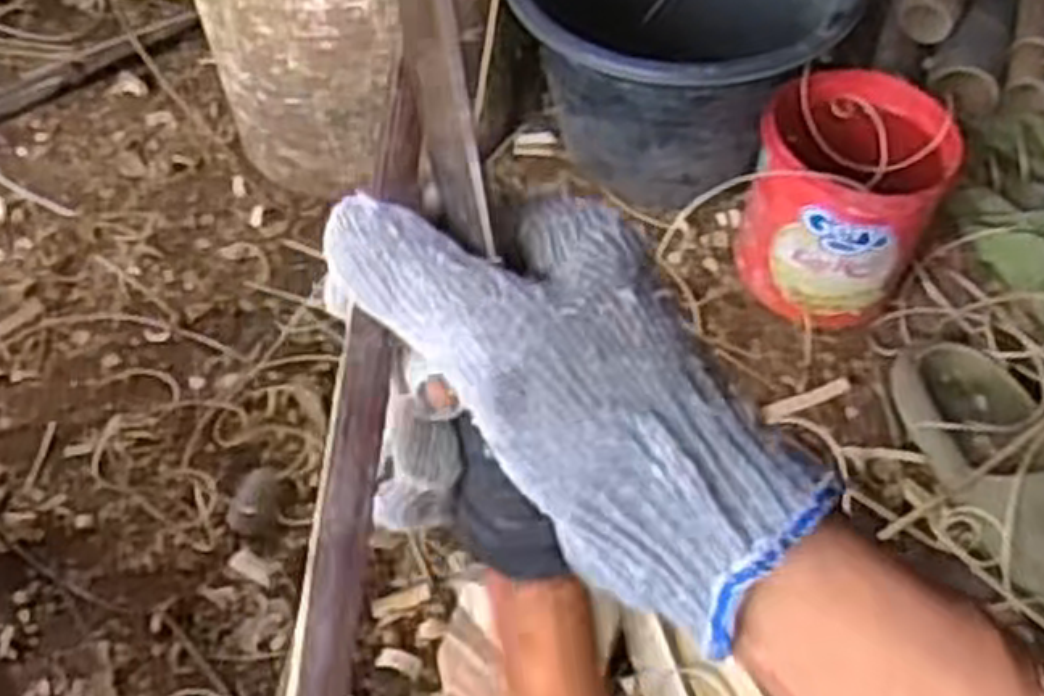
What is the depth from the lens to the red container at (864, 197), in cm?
95.9
